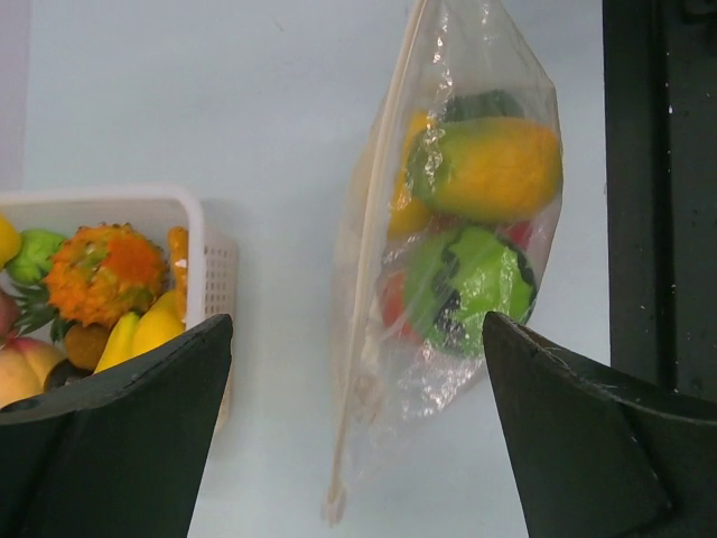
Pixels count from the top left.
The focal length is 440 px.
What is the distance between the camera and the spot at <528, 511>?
11.2 cm
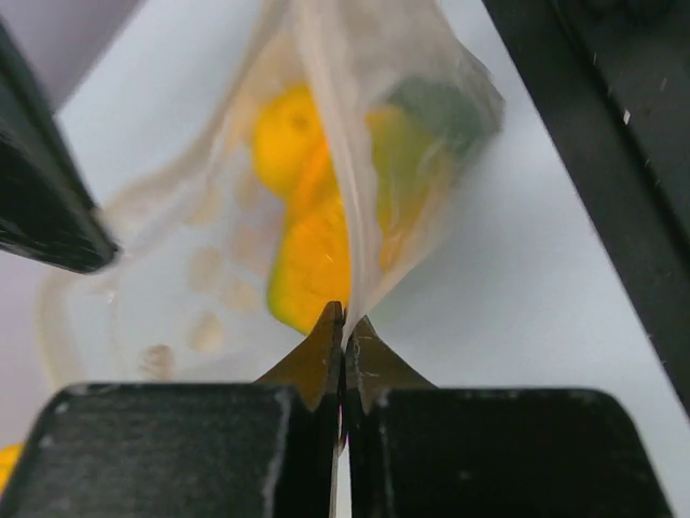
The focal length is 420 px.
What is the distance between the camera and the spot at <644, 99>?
26.2 cm
